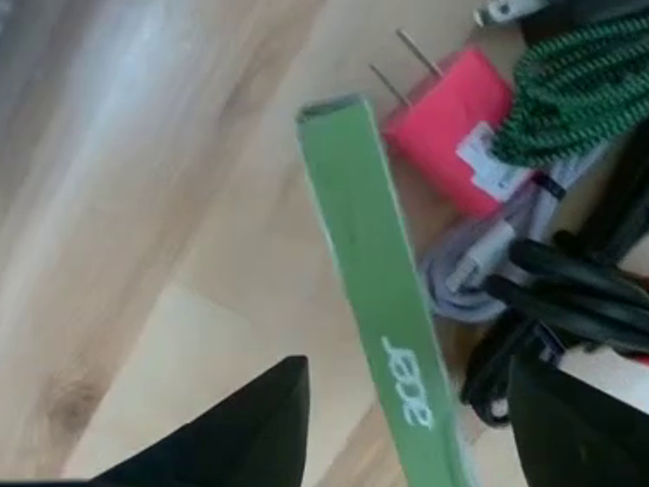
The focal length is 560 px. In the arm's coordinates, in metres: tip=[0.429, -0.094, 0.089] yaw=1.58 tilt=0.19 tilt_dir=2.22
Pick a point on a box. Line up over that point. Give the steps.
Box: at (400, 341)
Where the gripper would land: (407, 367)
Offset right in the picture: about -0.001 m
Offset up in the picture: about 0.006 m
Picture right, in the arm's axes = (cos(yaw), sin(yaw)) = (cos(1.58), sin(1.58)) = (-0.009, 1.000)
Picture up, in the arm's axes = (-sin(yaw), cos(yaw)) = (-1.000, -0.009)
Move = offset right * picture right + offset up * picture up = -0.001 * (-0.009, 1.000) + 0.006 * (-1.000, -0.009) = (-0.006, -0.001) m
Target = tip + move = (0.429, -0.094) + (-0.006, -0.001) = (0.423, -0.095) m
Length of the move = sqrt((-0.006)^2 + (-0.001)^2) = 0.006 m
Already lined up (within 0.02 m)? 0.006 < 0.02, so yes
